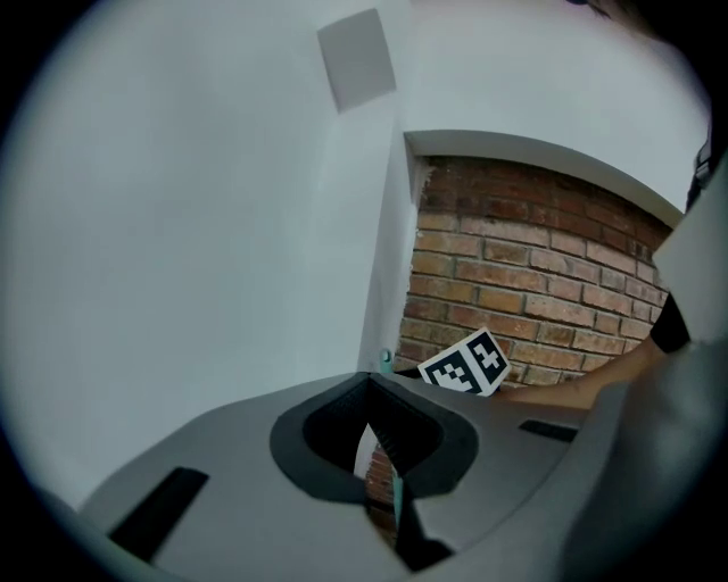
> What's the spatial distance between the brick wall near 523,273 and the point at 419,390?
438 millimetres
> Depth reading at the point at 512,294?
337 millimetres
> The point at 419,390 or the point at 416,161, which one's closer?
the point at 419,390
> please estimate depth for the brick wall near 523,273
324 millimetres
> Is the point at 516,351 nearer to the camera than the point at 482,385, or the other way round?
the point at 482,385
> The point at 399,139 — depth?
285 millimetres
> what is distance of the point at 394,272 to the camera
377 millimetres
